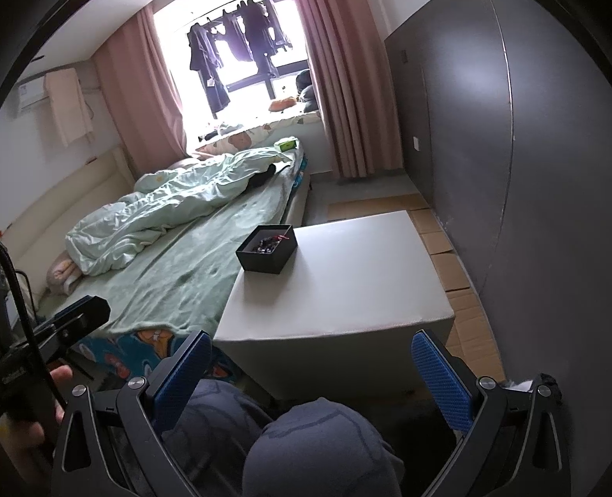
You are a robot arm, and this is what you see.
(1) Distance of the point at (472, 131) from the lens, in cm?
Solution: approximately 64.5 cm
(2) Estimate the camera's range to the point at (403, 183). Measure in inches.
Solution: approximately 68.9 in
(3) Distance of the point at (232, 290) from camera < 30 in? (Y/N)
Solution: Y
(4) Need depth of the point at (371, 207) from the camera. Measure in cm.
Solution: approximately 155.9 cm
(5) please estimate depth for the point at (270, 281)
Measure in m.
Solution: approximately 0.524 m
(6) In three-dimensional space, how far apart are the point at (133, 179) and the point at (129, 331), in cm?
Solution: approximately 238.7 cm
